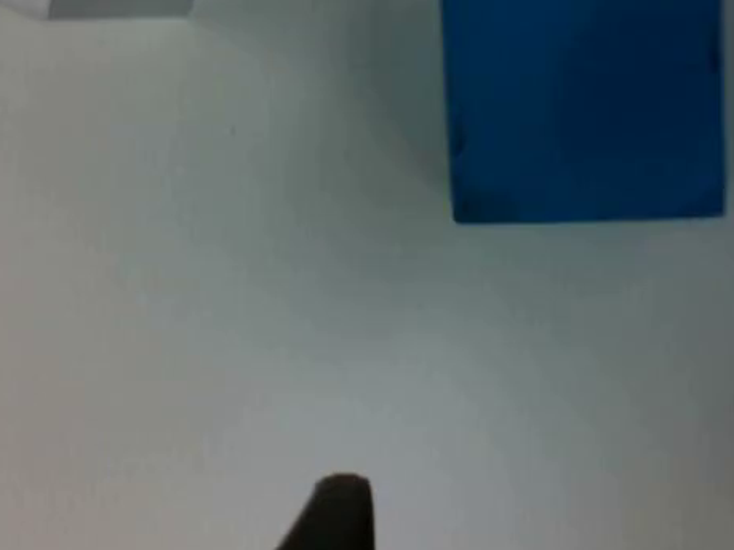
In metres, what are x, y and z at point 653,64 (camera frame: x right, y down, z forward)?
(0.051, -0.037, 0.172)

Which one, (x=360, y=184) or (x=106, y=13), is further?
(x=360, y=184)

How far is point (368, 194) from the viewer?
0.23 m

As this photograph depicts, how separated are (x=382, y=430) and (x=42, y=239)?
9.3cm

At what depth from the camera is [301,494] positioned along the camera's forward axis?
0.24m

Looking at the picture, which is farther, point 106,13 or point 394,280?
point 394,280

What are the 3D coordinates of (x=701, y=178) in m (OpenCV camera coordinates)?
(0.060, -0.017, 0.173)

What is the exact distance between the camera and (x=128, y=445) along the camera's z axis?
242 millimetres

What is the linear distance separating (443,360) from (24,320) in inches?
3.98

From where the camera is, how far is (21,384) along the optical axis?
24.2cm

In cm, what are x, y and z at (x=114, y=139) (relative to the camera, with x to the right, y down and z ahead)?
(-5.9, -3.2, 23.3)

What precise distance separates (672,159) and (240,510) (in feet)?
0.45

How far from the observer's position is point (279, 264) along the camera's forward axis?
0.23 metres

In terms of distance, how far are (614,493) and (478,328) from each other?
5.3cm

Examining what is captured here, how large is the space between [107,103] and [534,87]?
0.354 feet

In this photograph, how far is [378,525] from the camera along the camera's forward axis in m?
0.24

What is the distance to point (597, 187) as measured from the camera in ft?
0.57

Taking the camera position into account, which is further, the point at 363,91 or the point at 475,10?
the point at 363,91

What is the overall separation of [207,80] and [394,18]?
1.81 inches

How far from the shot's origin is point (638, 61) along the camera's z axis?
172 mm

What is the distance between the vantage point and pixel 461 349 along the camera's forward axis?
23.4 cm
